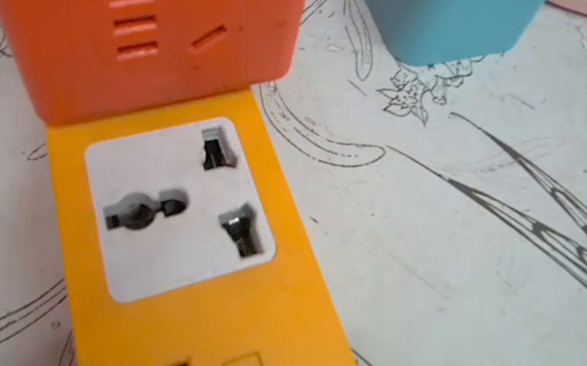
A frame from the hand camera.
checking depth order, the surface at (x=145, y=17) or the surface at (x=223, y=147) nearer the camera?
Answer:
The surface at (x=145, y=17)
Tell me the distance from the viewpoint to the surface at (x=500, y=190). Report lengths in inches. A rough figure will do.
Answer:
6 inches
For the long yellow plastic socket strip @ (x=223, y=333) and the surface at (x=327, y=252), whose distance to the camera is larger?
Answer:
The surface at (x=327, y=252)
